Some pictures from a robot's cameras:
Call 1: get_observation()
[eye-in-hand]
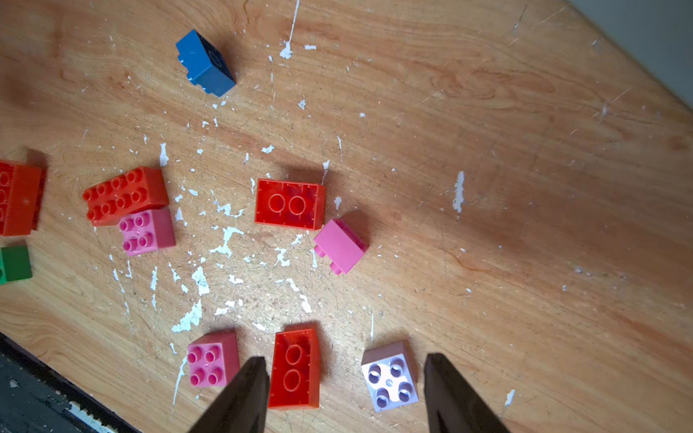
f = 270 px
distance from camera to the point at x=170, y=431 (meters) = 0.247
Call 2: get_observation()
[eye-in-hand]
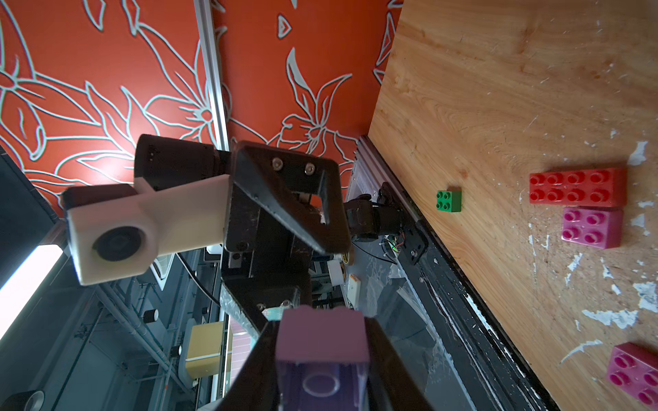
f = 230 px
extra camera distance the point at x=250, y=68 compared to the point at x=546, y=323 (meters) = 0.317
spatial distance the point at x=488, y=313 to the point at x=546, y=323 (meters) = 0.077
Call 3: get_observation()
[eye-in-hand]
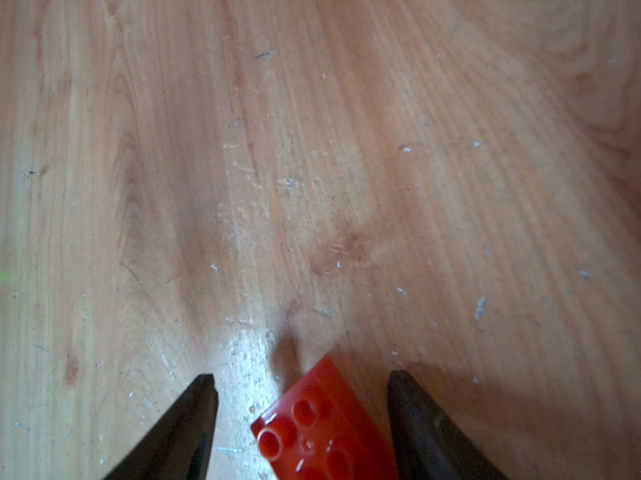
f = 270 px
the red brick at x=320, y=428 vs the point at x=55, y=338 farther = point at x=55, y=338
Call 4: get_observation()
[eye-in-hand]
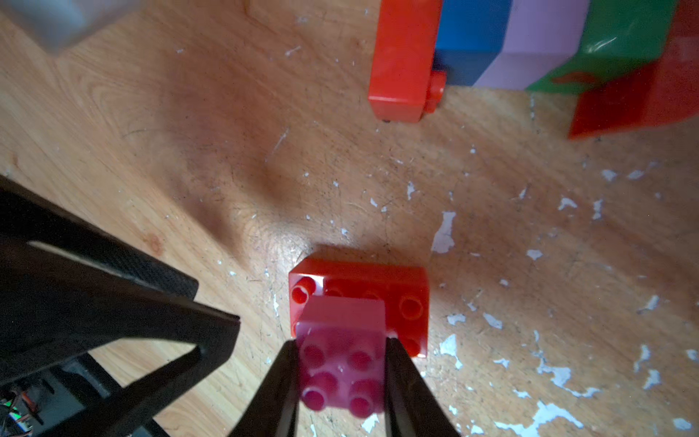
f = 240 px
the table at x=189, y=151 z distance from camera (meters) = 0.144
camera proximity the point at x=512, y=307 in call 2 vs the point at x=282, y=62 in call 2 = point at x=512, y=307 in call 2
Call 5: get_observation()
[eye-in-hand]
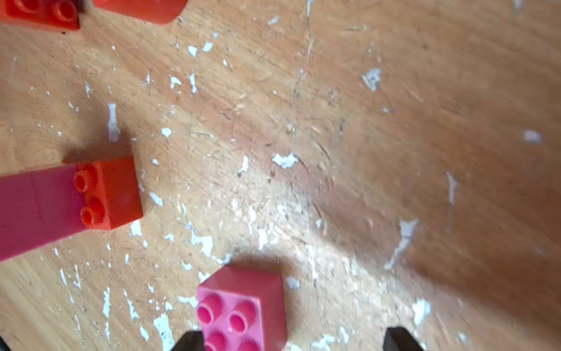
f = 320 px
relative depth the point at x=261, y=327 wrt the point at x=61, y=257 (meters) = -0.095
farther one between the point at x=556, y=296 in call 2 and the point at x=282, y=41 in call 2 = point at x=282, y=41 in call 2
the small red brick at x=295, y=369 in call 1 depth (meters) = 0.205
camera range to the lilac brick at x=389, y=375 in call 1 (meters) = 0.190
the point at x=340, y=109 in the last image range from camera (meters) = 0.118
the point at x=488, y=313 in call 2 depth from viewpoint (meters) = 0.337
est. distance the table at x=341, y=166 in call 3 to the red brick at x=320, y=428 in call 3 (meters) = 0.093
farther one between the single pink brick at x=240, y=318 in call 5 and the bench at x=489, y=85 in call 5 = single pink brick
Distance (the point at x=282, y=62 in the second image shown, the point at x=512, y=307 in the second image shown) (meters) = 0.644
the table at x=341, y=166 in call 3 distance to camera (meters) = 0.119
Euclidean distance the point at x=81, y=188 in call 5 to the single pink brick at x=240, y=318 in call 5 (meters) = 0.097
